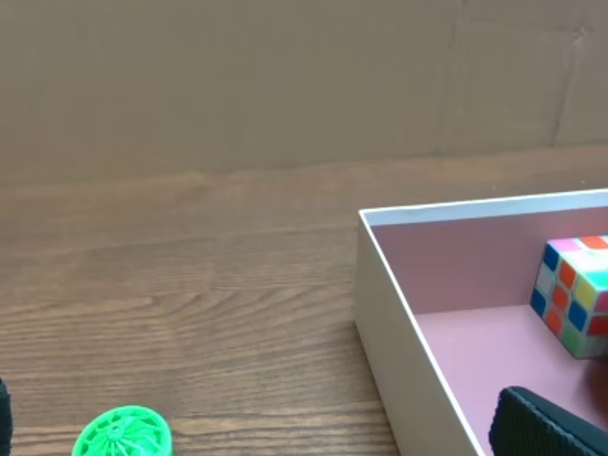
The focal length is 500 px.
* **farther-by the spot at x=389, y=113 vs the spot at x=340, y=276:** 7.1 inches
* **farthest of the spot at x=588, y=215 and the spot at x=244, y=224:** the spot at x=244, y=224
* **depth difference (the spot at x=256, y=307 farther than the spot at x=28, y=391):** 2.9 inches
* **distance camera to the spot at x=37, y=165:** 22.5 inches
* **the spot at x=37, y=165 ↔ the spot at x=244, y=224 distance:** 11.2 inches
